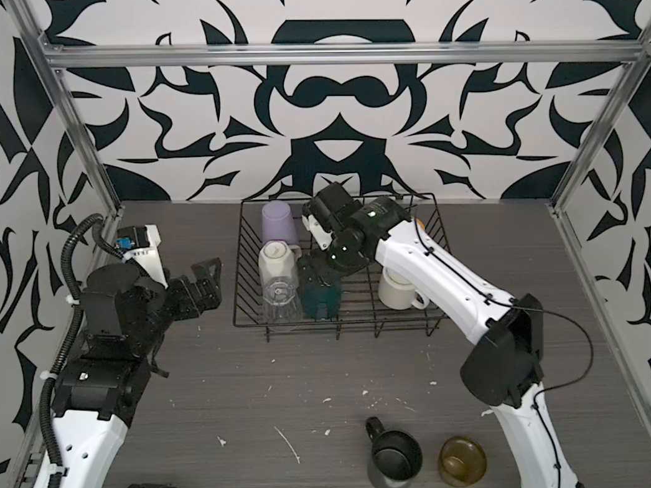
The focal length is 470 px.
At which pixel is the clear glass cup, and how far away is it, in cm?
(281, 305), 92.2 cm
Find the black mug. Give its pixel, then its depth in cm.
(397, 455), 83.1 cm
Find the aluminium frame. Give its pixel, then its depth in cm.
(650, 55), 91.9 cm
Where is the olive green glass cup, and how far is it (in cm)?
(463, 461), 82.0 cm
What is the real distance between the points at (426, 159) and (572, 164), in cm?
36.5
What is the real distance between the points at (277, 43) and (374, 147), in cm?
34.3
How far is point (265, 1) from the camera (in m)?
0.89
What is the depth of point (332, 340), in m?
0.98
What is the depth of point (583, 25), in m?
0.93
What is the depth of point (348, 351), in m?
0.97
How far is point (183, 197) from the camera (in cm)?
127.8
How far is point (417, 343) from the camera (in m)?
0.98
